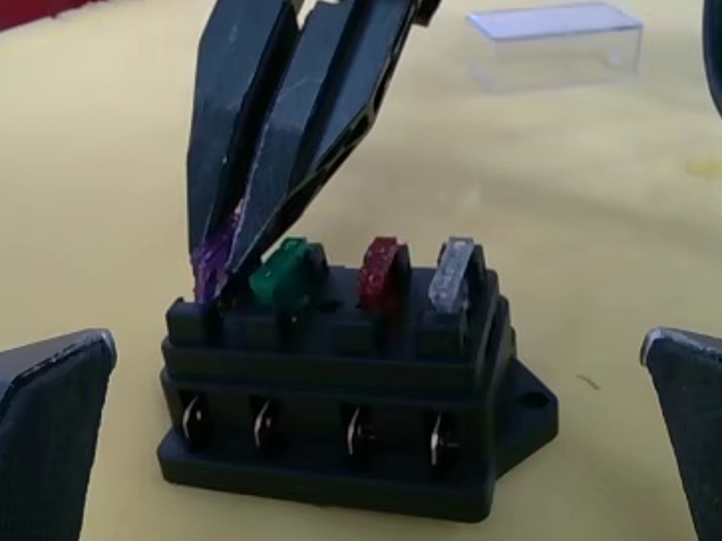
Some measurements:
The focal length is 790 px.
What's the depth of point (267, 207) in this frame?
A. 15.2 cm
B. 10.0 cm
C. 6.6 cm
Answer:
A.
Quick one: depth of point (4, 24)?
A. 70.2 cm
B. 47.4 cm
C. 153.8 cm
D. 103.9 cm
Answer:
B.
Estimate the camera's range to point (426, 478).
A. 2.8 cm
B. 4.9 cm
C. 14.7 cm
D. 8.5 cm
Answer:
C.
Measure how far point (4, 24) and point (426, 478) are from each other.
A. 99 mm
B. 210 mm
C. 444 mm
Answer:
C.
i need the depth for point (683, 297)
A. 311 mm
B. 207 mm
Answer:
B.
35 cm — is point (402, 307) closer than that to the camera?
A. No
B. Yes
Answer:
B.
